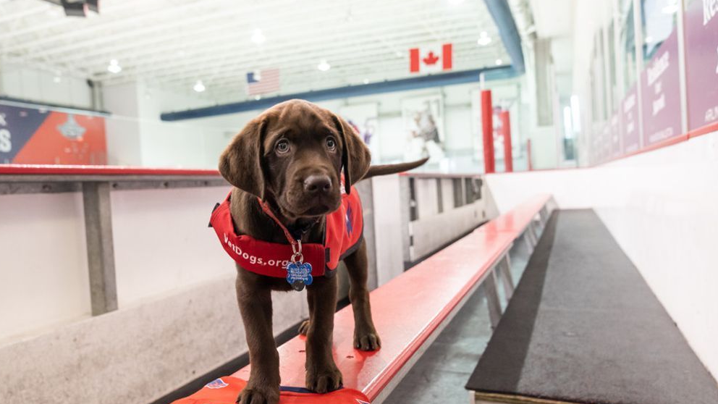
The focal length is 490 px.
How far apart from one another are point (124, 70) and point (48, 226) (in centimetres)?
1665

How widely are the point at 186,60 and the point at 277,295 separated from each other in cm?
1448

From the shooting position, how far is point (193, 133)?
464 inches

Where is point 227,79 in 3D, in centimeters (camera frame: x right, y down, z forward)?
(-500, -467, 1846)

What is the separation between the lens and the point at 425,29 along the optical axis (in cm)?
1341

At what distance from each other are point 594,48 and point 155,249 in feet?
27.3

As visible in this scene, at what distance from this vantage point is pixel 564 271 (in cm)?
338

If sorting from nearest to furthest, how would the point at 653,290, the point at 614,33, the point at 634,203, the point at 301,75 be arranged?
the point at 653,290 → the point at 634,203 → the point at 614,33 → the point at 301,75

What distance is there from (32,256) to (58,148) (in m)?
7.69

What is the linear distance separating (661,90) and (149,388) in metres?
2.91

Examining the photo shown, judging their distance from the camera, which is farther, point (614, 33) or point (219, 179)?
point (614, 33)

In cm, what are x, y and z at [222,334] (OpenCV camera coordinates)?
(-75, 72, 266)

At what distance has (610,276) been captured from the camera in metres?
3.21

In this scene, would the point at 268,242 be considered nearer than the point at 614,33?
Yes

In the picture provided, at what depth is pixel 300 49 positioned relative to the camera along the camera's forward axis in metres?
14.8

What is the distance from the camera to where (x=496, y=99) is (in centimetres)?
1920

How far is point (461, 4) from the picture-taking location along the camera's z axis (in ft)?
39.0

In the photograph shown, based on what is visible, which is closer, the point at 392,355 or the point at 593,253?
the point at 392,355

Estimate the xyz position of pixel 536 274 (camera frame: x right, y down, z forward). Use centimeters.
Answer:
(122, 50, 335)

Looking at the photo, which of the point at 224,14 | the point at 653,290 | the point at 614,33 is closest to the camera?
the point at 653,290

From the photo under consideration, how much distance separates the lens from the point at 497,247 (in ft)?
9.94

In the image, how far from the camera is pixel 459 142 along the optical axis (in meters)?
19.6

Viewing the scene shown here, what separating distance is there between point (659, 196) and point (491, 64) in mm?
17166
